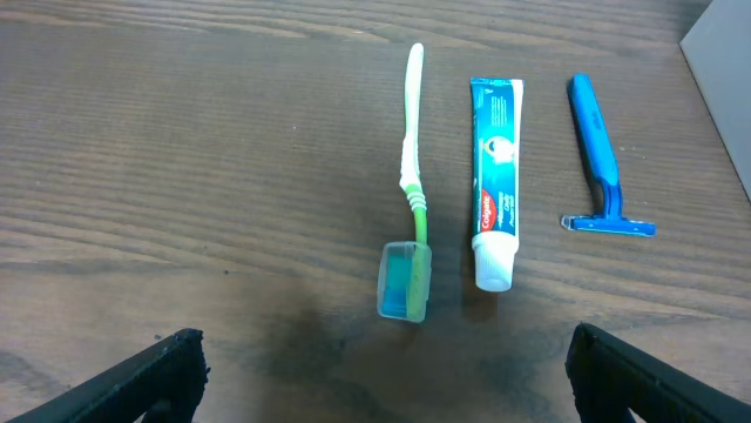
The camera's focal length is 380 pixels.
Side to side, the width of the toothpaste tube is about 0.8in.
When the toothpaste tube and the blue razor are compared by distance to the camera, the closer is the blue razor.
